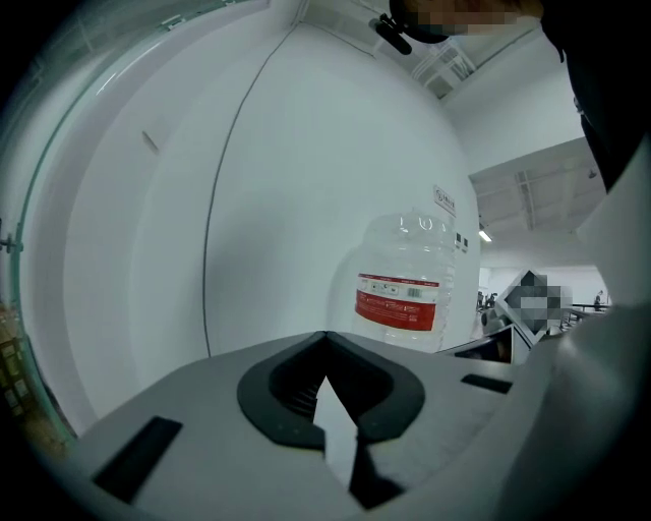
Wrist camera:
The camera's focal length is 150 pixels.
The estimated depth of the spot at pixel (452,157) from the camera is 85.9 cm.
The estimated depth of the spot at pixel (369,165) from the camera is 54.5 cm.
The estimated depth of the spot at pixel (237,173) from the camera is 37.7 cm.
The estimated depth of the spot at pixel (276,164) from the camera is 41.8 cm.
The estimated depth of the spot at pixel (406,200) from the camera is 60.7 cm.
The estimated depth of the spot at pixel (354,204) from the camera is 50.5 cm.
